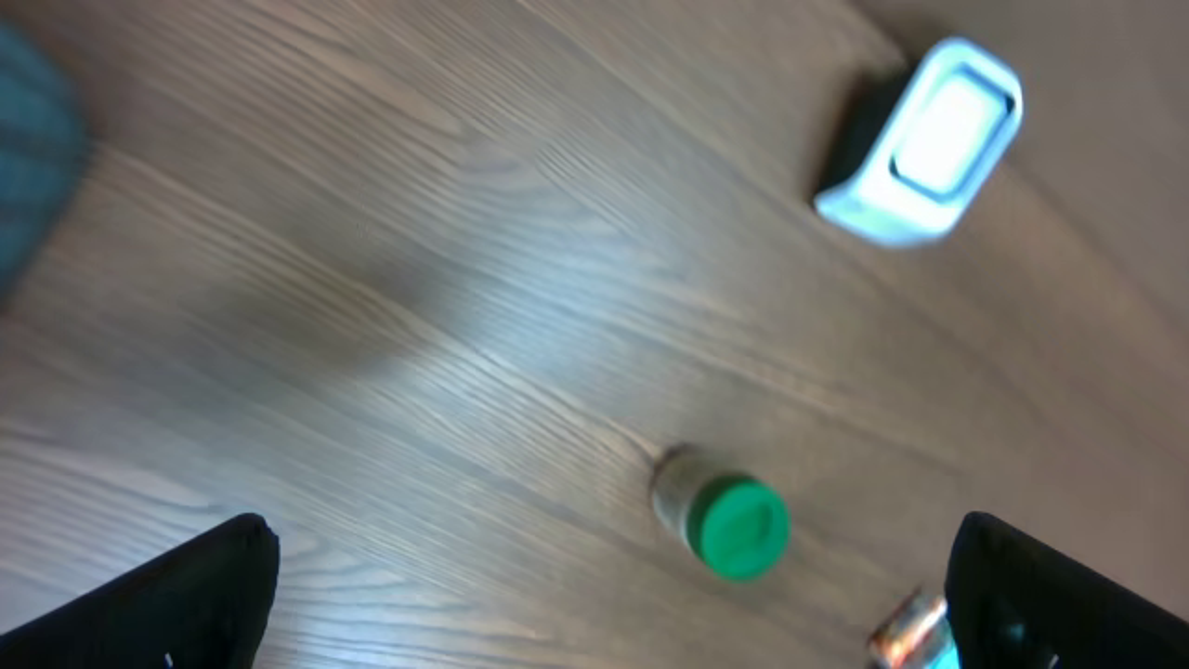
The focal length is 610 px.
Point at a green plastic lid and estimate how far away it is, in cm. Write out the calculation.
Position in the image: (740, 530)
Edge pixels: (705, 562), (774, 492)
Apparent size = √((774 − 705)² + (562 − 492)²) = 98 px
True size ≈ 6.4 cm
Depth = focal length × true size ÷ apparent size = 610 × 6.4 ÷ 98 = 39.8 cm
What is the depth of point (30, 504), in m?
0.346
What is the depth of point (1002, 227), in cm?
54.1
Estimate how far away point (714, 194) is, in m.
0.453
